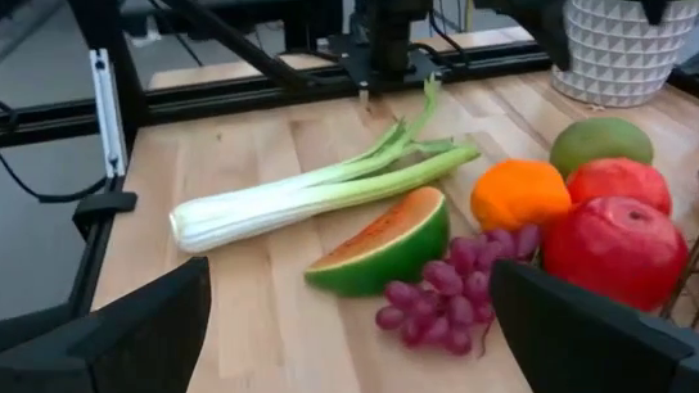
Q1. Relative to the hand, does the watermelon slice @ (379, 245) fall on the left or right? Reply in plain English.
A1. I'd say right.

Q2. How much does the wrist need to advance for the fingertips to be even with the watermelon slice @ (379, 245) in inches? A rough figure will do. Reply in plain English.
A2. That'd be 7 inches.

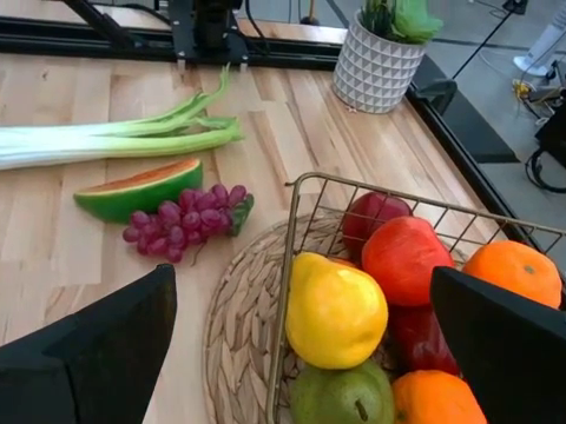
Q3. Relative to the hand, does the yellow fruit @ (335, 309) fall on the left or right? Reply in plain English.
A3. I'd say right.

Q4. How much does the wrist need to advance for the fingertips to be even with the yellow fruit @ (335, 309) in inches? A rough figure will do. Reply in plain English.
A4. That'd be 5 inches.

